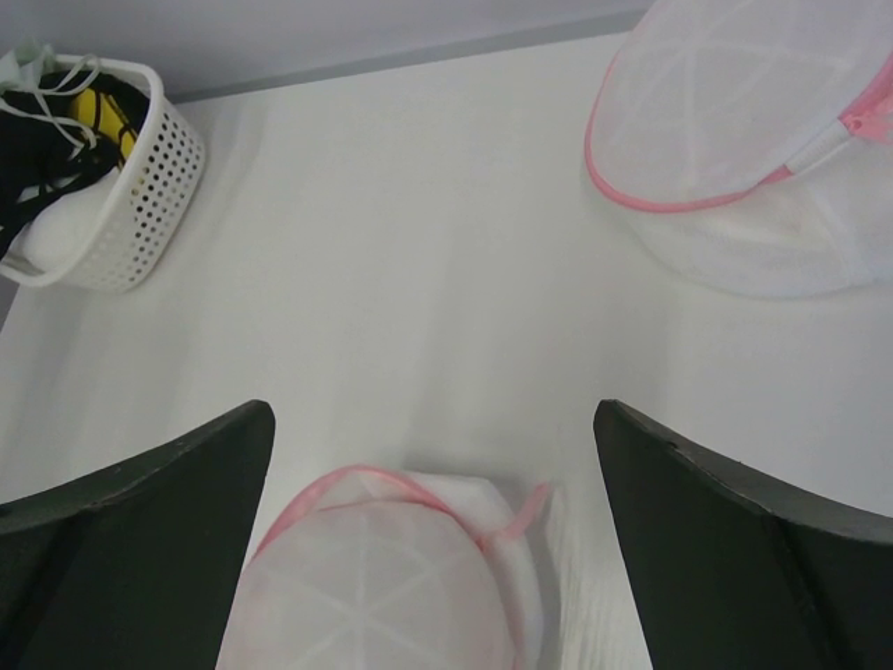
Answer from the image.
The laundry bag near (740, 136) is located 20.6 centimetres from the end effector's fingertips.
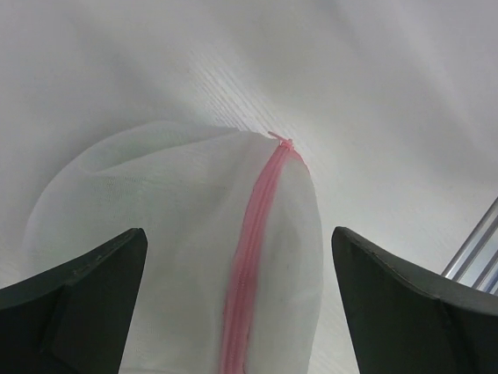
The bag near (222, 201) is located 9.4 centimetres from the end effector's fingertips.
